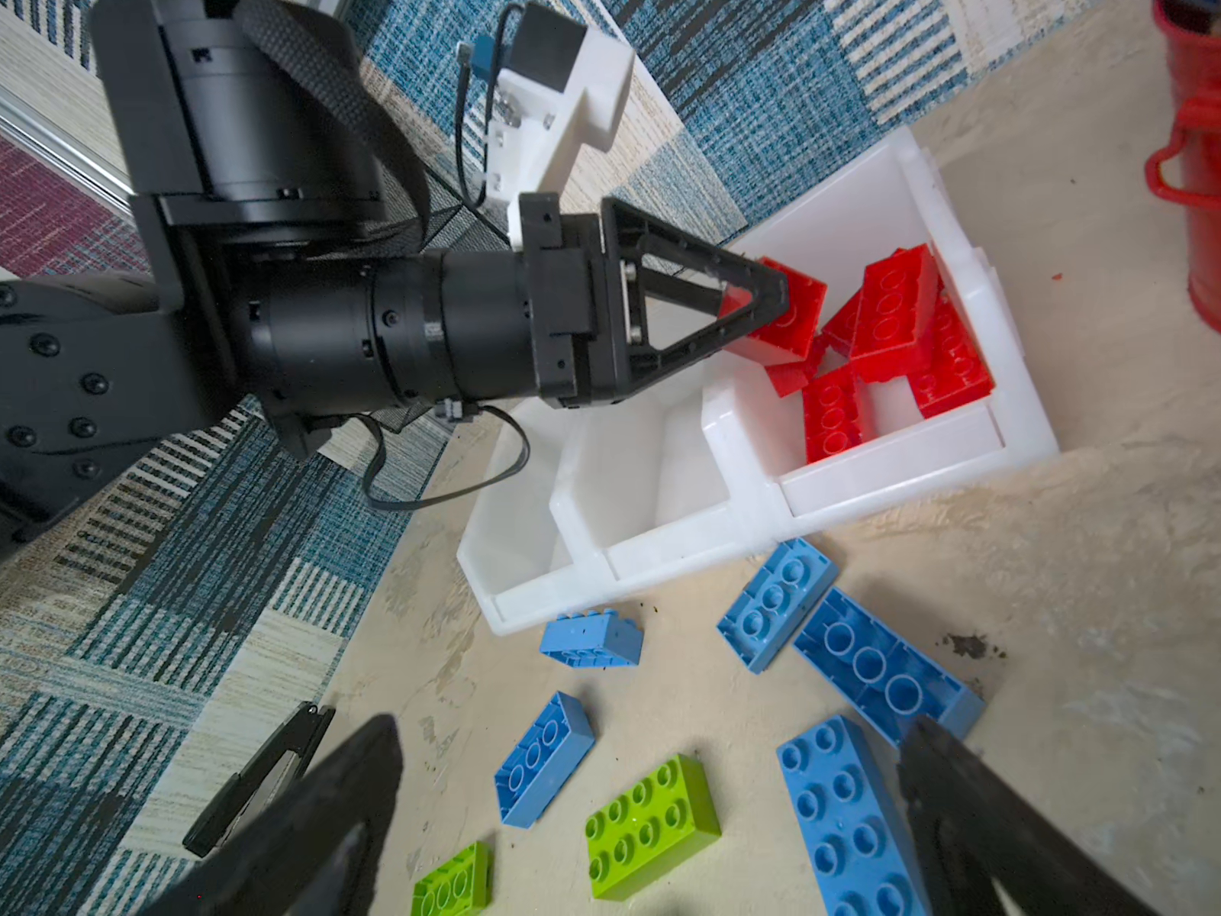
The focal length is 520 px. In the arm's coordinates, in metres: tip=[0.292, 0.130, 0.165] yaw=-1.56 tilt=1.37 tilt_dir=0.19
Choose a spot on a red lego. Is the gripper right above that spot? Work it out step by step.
Red lego: at (836, 402)
Where the gripper would land: (948, 881)
Error right in the image ≈ 0.032 m (as if seen from straight overhead; perspective puts the point's pixel left of the landing spot)
Error up in the image ≈ 0.188 m
Image right, in the arm's axes = (cos(yaw), sin(yaw)) = (cos(-1.56), sin(-1.56)) = (0.011, -1.000)
Image up, in the arm's axes = (-sin(yaw), cos(yaw)) = (1.000, 0.011)
Move = error right × image right + error up × image up = 0.032 × (0.011, -1.000) + 0.188 × (1.000, 0.011) = (0.188, -0.030) m
New position = tip + move = (0.292, 0.130) + (0.188, -0.030) = (0.480, 0.100) m
Distance to move = √(0.188² + (-0.030)²) = 0.190 m
Lined up (within 0.02 m)? 0.190 ≥ 0.02, so no
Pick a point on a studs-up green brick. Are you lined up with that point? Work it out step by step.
Studs-up green brick: at (653, 828)
Where the gripper would land: (948, 881)
Error right in the image ≈ -0.111 m
Error up in the image ≈ 0.029 m
Image right, in the arm's axes = (cos(yaw), sin(yaw)) = (cos(-1.56), sin(-1.56)) = (0.011, -1.000)
Image up, in the arm's axes = (-sin(yaw), cos(yaw)) = (1.000, 0.011)
Move = error right × image right + error up × image up = -0.111 × (0.011, -1.000) + 0.029 × (1.000, 0.011) = (0.028, 0.111) m
New position = tip + move = (0.292, 0.130) + (0.028, 0.111) = (0.320, 0.241) m
Distance to move = √(0.028² + 0.111²) = 0.114 m
Lined up (within 0.02 m)? 0.114 ≥ 0.02, so no
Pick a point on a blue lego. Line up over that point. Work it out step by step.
Blue lego: at (780, 596)
Where the gripper would land: (948, 881)
Error right in the image ≈ -0.031 m
Error up in the image ≈ 0.109 m
Image right, in the arm's axes = (cos(yaw), sin(yaw)) = (cos(-1.56), sin(-1.56)) = (0.011, -1.000)
Image up, in the arm's axes = (-sin(yaw), cos(yaw)) = (1.000, 0.011)
Move = error right × image right + error up × image up = -0.031 × (0.011, -1.000) + 0.109 × (1.000, 0.011) = (0.109, 0.032) m
New position = tip + move = (0.292, 0.130) + (0.109, 0.032) = (0.401, 0.162) m
Distance to move = √(0.109² + 0.032²) = 0.114 m
Already lined up (within 0.02 m)? 0.114 ≥ 0.02, so no
